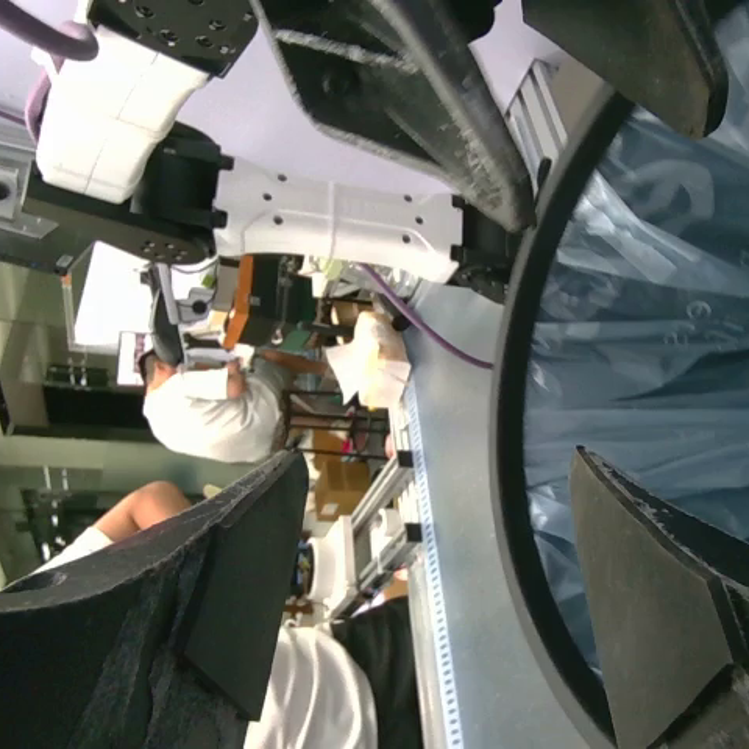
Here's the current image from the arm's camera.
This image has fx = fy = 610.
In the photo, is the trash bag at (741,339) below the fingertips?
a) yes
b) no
b) no
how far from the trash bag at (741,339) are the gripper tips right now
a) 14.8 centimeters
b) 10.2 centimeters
a) 14.8 centimeters
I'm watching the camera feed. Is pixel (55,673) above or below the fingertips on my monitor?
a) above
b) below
b) below
